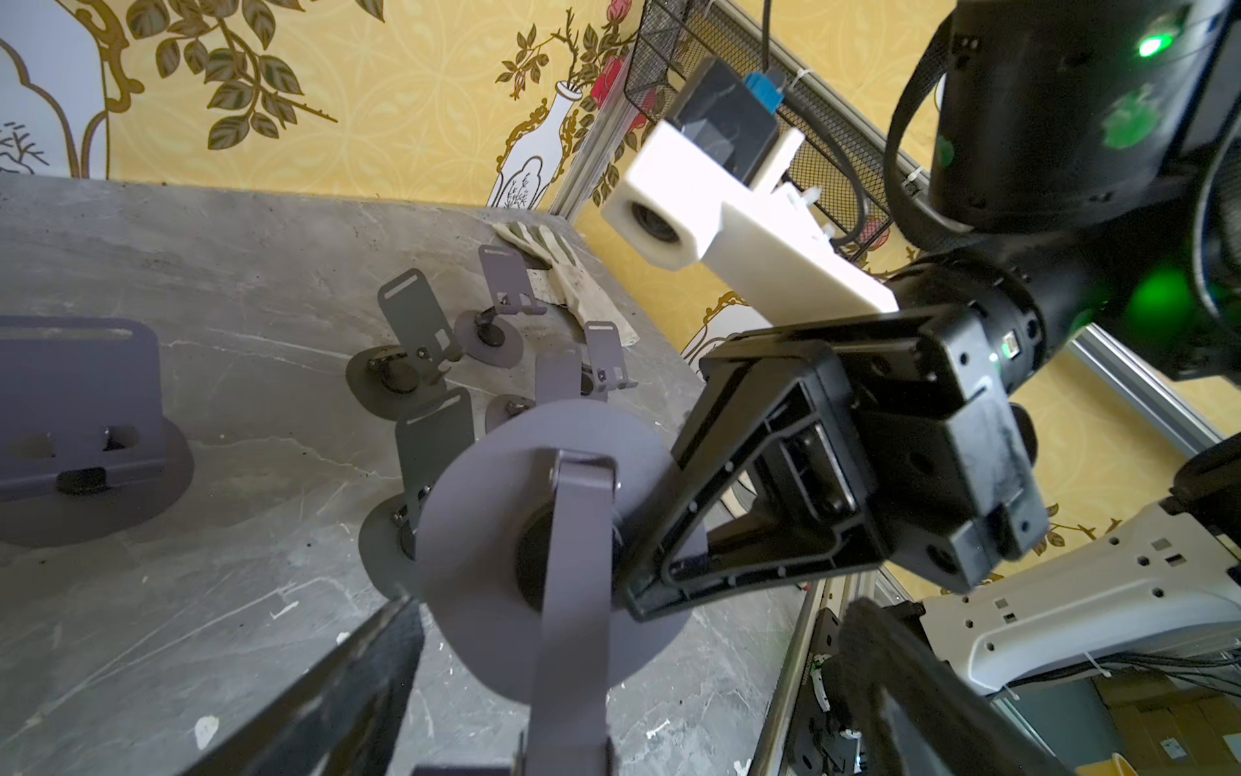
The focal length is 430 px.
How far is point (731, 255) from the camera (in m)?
0.121
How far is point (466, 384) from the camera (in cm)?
45.5
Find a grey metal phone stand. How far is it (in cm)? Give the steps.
Location: (394, 376)
Opposite edges: (346, 376), (446, 320)
Span in pixels = sqrt((446 - 346)**2 + (376 - 320)**2) = 115 px
Physical span ~ 10.1 cm
Distance from the camera = focal length * physical span / span in pixels = 430 * 10.1 / 115 = 37.8 cm
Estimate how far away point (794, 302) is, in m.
0.129
